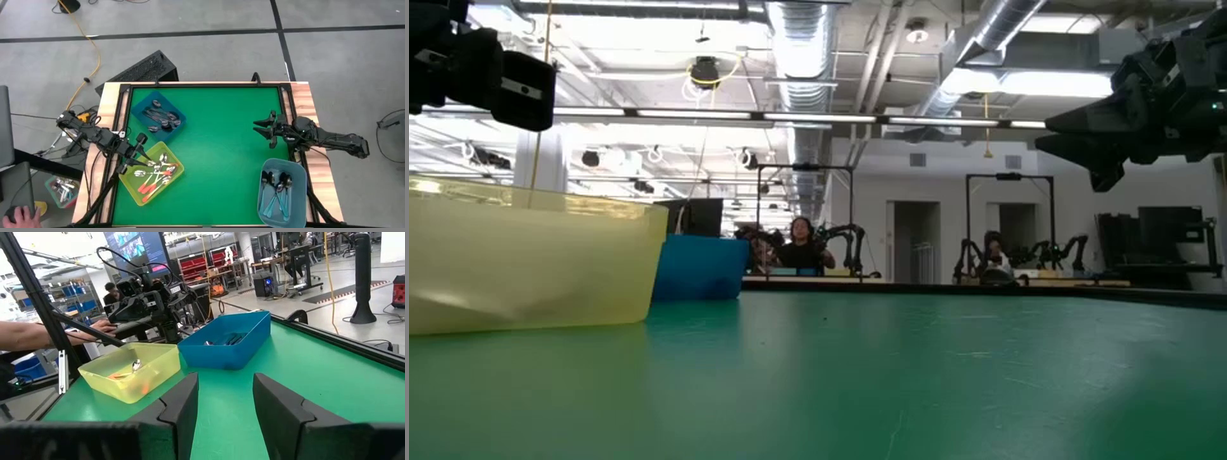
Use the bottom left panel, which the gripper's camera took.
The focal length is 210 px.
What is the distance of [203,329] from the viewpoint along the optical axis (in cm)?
68.5

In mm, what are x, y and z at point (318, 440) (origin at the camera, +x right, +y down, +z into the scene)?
(29, 24, 52)

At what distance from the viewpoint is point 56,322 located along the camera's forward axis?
662mm

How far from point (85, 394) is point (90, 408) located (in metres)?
0.10

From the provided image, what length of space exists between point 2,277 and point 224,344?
12.196 ft

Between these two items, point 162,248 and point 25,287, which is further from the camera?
point 162,248

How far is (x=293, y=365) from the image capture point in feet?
1.57

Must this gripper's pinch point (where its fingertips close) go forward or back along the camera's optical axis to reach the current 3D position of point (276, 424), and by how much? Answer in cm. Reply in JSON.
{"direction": "back", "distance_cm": 3.3}

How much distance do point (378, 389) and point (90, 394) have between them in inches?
26.47

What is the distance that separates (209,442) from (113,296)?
509mm

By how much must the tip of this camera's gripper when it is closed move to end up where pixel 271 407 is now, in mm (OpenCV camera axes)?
(15, 5, -29)

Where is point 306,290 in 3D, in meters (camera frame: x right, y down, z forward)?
(2.250, -1.262, 4.540)

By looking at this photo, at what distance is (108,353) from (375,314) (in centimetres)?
328.6

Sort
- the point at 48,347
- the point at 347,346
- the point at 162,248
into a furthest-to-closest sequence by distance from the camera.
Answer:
the point at 162,248, the point at 48,347, the point at 347,346

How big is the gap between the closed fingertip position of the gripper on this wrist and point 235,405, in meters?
0.32

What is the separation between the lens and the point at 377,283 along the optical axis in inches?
143.61

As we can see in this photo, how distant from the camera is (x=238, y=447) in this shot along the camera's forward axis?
315 millimetres

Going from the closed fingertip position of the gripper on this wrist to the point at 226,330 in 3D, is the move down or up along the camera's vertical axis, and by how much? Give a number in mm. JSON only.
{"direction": "up", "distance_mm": 82}

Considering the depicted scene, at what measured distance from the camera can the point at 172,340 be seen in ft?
2.48

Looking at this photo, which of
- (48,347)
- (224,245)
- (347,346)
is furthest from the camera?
(224,245)

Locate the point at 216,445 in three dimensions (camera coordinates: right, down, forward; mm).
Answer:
(17, 157, 329)

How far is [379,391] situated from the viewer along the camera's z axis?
344 mm

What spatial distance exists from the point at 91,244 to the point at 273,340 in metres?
4.96

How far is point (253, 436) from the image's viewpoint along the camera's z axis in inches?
12.90

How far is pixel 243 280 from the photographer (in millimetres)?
5606

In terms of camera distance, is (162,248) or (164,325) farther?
(162,248)

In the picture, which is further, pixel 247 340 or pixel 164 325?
pixel 164 325
